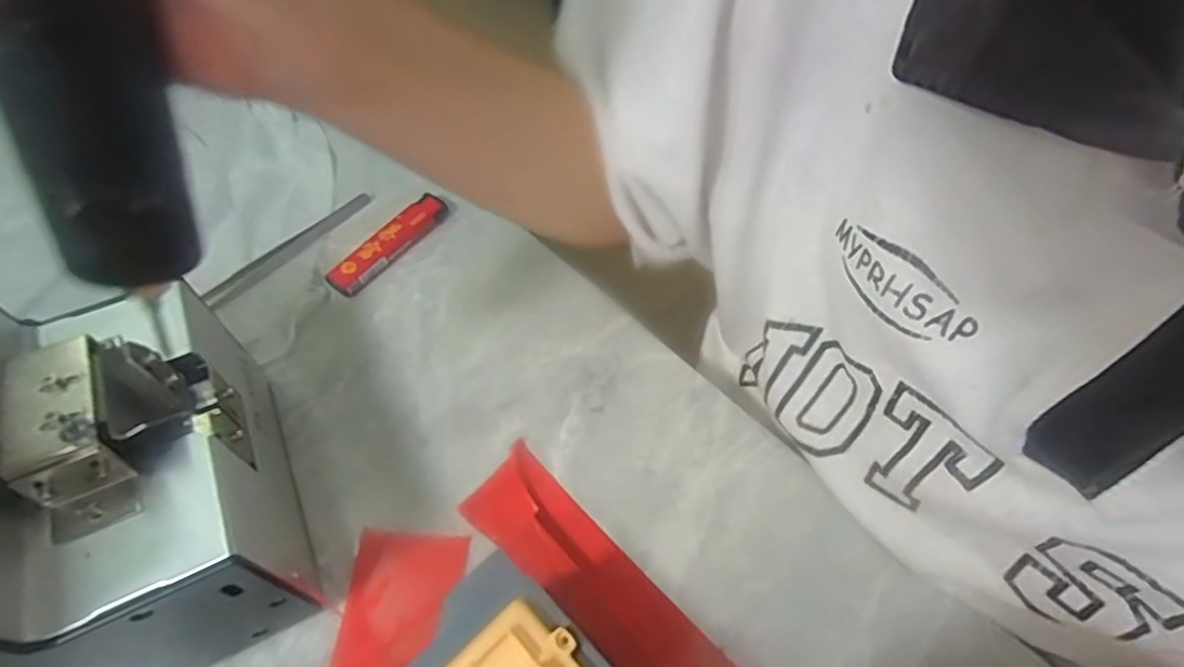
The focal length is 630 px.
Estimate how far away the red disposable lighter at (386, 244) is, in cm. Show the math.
Edge pixels: (334, 288), (442, 199)
Physical size ≈ 8.0 cm
Apparent size = √((442 − 334)² + (288 − 199)²) = 140 px
Distance = focal length × physical size ÷ apparent size = 630 × 8.0 ÷ 140 = 36.0 cm
